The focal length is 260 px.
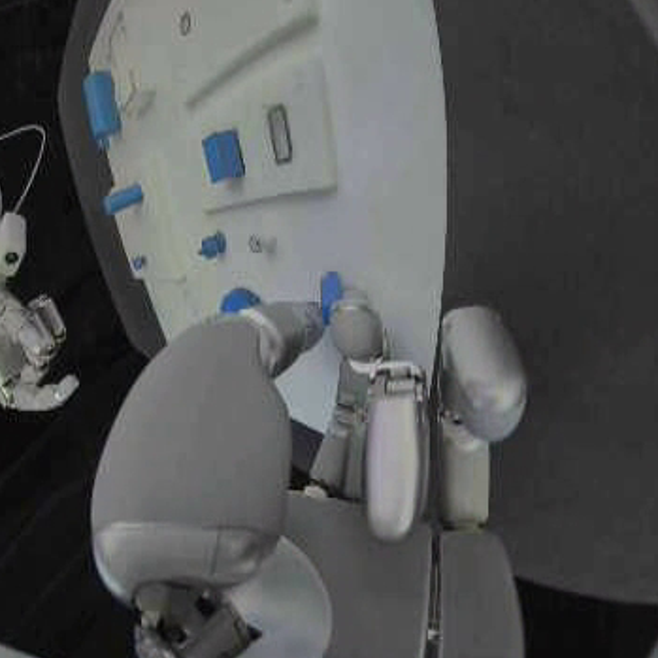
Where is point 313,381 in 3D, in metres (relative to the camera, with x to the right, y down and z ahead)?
(-0.011, 0.032, 0.191)

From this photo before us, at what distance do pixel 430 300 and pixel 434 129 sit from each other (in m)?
0.07

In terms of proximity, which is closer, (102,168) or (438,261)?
(438,261)

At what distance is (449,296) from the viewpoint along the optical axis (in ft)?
0.40

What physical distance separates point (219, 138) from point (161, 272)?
0.585 feet

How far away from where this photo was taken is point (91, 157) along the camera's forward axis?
0.26 m

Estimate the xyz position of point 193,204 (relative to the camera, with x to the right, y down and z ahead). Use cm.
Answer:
(-10.6, -8.2, 17.6)

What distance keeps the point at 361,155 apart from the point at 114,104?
26.4cm

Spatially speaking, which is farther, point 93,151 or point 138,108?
point 93,151

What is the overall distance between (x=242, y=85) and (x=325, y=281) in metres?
0.10

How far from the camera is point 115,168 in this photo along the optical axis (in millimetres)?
221

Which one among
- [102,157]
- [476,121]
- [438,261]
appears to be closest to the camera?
[476,121]

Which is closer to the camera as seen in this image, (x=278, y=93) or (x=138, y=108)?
(x=278, y=93)

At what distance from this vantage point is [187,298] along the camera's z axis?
25.1 cm

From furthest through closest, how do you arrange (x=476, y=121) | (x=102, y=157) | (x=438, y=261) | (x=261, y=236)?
(x=102, y=157), (x=261, y=236), (x=438, y=261), (x=476, y=121)

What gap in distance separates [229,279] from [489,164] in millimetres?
187

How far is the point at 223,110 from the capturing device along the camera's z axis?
0.12 meters

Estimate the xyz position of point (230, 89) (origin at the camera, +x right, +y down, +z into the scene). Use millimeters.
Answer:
(-54, -116, 121)

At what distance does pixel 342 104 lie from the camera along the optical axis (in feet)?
0.34

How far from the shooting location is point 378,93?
9.5 centimetres

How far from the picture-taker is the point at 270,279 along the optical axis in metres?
0.17

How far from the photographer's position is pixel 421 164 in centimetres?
10.1

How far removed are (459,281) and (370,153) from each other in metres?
0.06
